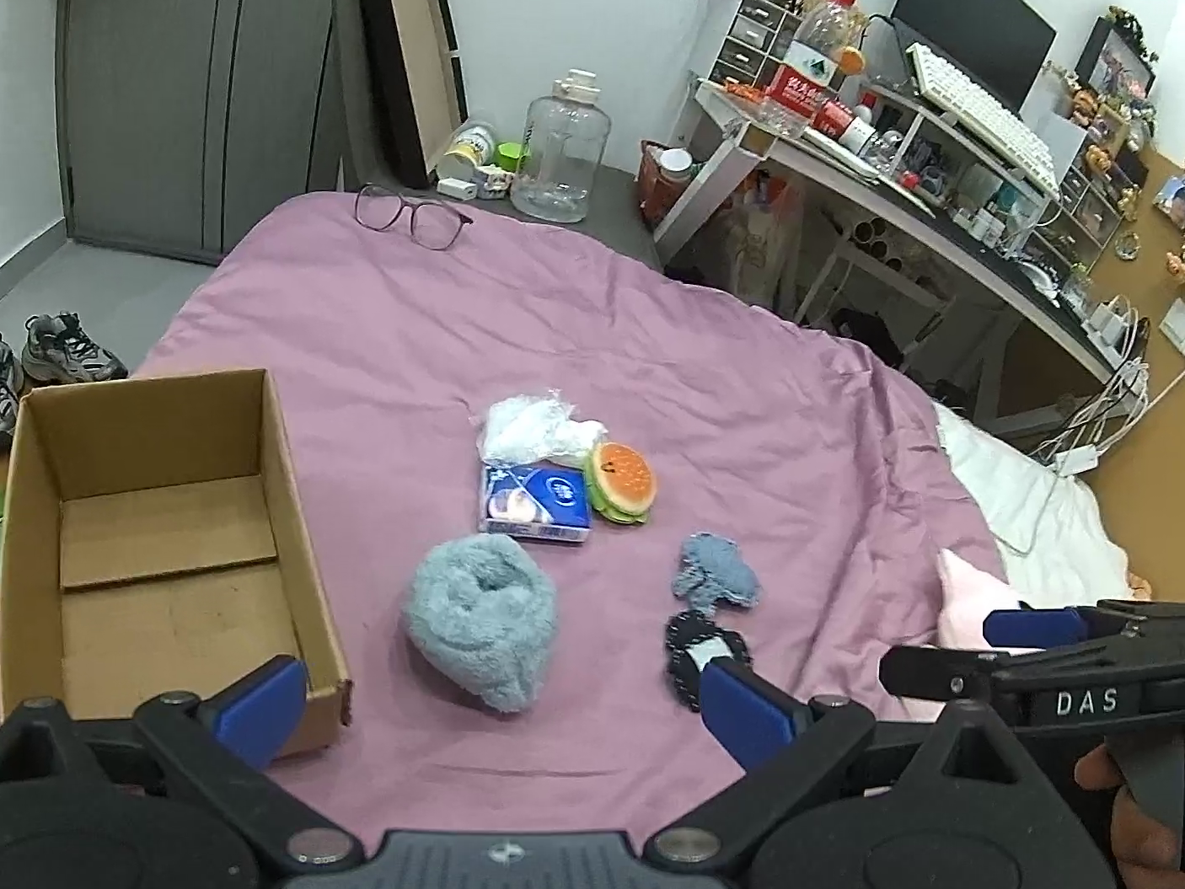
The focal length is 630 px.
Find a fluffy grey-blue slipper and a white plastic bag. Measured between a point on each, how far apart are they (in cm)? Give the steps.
Fluffy grey-blue slipper: pixel (480, 623), depth ≈ 31.8 cm
White plastic bag: pixel (537, 425), depth ≈ 46.1 cm
Gap across the image ≈ 12.6 cm
Depth gap = 46.1 - 31.8 = 14.3 cm
Straight-line distance = √(gap across the image² + depth gap²) = √(12.6² + 14.3²) = 19.1 cm
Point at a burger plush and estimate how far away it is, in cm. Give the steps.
Pixel: (621, 483)
Opposite edges: (585, 476), (656, 490)
Span in the image = √((656 - 585)² + (490 - 476)²) = 72 px
Real span ≈ 5.3 cm
Distance from the camera = focal length × real span / span in the image = 630 × 5.3 / 72 = 46.4 cm
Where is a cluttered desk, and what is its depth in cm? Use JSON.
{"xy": [930, 170], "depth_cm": 83.4}
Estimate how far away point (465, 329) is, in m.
0.56
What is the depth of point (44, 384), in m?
0.97
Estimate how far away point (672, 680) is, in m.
0.38
